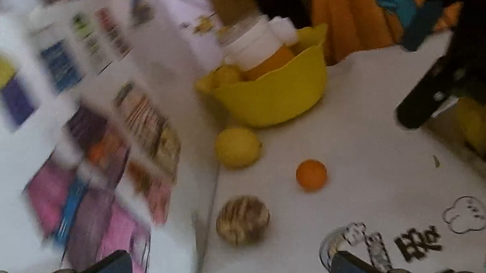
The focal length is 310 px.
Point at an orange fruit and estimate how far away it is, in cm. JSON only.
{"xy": [311, 171], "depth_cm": 32.1}
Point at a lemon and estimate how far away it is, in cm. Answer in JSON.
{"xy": [236, 147], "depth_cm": 40.9}
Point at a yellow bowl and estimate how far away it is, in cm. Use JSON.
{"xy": [286, 92], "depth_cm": 40.9}
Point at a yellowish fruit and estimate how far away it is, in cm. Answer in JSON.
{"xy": [479, 122], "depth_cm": 21.6}
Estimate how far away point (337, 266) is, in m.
0.13
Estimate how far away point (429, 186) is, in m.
0.25
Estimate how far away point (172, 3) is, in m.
0.48
